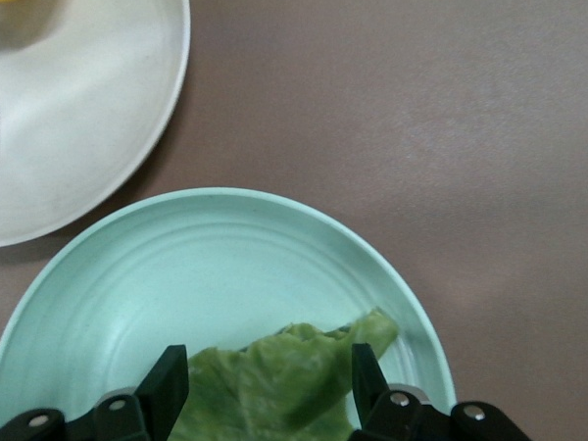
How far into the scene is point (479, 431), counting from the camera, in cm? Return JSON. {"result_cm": 9.5}
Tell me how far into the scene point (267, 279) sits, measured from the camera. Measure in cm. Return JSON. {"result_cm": 17.5}
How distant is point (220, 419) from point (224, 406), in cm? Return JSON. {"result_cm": 0.7}
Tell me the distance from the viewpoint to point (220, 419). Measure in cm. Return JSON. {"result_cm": 16.0}
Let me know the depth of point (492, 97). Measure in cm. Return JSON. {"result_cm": 18.1}
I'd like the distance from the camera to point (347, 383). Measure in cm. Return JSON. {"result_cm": 15.8}
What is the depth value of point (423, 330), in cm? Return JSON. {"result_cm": 14.9}
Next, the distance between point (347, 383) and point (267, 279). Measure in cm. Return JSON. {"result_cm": 5.6}
